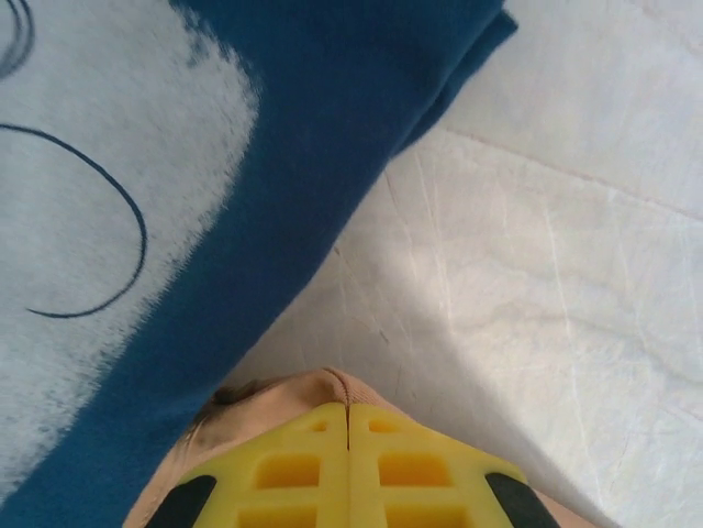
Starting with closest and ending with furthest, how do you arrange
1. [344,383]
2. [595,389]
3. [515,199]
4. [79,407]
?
[79,407] < [344,383] < [515,199] < [595,389]

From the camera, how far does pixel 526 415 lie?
15.2 centimetres

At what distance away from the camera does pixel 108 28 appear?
8.2cm

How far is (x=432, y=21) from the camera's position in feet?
0.27

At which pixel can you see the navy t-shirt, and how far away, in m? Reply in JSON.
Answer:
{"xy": [274, 210], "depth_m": 0.094}

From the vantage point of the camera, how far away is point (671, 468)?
0.17 metres

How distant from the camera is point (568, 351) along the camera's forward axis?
147mm

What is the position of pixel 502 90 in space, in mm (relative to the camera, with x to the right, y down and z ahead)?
(44, -49, 121)

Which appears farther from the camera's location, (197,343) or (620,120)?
(620,120)

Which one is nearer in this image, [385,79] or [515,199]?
[385,79]

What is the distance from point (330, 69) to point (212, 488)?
0.08 m

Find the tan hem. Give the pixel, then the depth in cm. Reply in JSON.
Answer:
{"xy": [319, 385], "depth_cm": 11.1}

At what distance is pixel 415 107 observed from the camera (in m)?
0.09

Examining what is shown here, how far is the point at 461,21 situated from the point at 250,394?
0.11 m

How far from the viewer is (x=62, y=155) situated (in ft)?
0.29

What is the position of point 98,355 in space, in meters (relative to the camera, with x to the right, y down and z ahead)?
(-0.051, 0.019, 0.089)

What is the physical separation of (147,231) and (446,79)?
0.07 meters

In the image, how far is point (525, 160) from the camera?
5.01 inches

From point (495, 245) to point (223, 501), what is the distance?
0.11 meters
